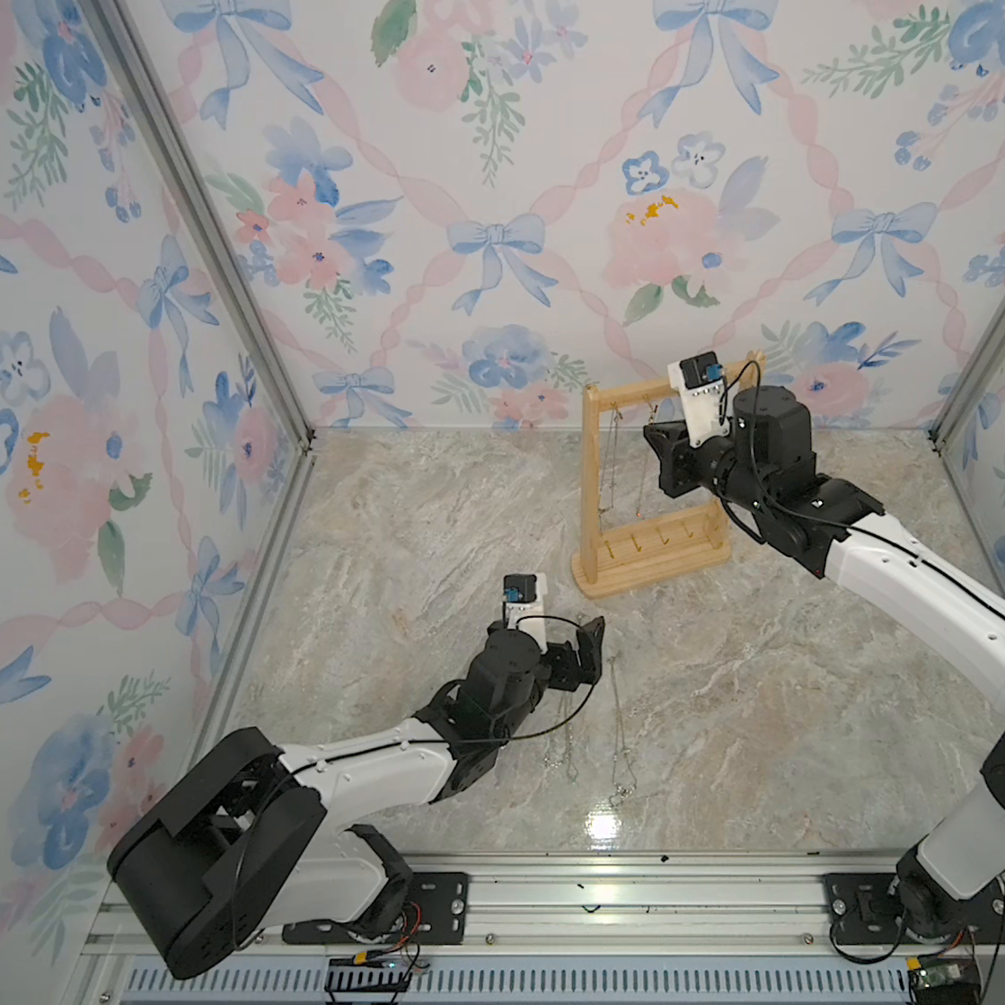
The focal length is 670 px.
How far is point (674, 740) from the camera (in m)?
0.884
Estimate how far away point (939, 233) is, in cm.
97.4
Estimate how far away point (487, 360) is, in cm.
114.8
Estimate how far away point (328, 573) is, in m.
1.047
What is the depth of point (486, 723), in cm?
66.2
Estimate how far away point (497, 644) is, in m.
0.673
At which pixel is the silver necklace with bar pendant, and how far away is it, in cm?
(616, 411), 77.9 cm
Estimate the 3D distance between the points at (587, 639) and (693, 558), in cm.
33.7
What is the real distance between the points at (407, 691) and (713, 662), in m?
0.430
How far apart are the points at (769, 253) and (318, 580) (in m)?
0.844
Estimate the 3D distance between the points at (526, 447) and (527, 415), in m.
0.065
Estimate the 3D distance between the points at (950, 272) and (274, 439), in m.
1.148
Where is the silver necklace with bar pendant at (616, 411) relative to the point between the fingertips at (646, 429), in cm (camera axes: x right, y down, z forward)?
-3.6, -1.9, -2.0
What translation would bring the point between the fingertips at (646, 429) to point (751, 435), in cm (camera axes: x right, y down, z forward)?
7.8, 2.5, -18.9
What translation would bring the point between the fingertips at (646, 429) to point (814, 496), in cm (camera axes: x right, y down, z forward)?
13.4, 8.1, -19.3
